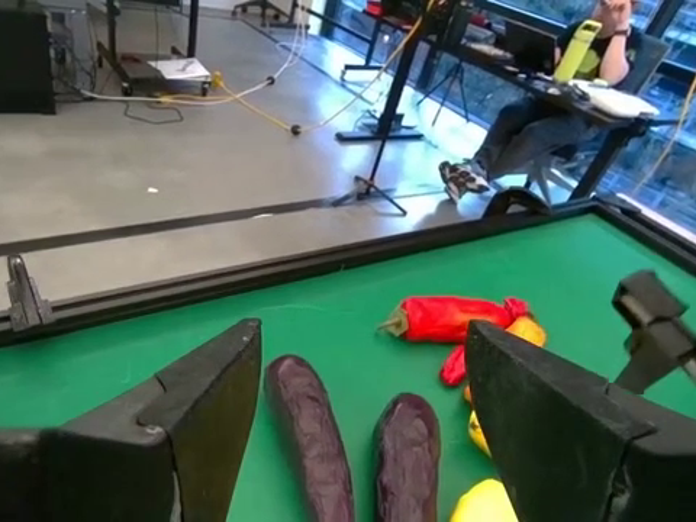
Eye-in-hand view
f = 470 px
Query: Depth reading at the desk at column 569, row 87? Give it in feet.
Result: 6.5 feet.
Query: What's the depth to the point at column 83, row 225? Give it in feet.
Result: 5.4 feet.
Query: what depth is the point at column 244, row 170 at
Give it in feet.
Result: 7.3 feet.
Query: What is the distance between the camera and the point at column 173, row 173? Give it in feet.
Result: 6.8 feet.
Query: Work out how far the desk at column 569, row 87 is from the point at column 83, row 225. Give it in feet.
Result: 6.5 feet.
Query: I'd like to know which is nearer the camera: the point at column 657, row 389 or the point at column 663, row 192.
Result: The point at column 657, row 389.
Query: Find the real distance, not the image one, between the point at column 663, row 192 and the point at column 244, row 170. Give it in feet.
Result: 8.5 feet.
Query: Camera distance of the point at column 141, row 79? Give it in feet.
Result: 8.4 feet.
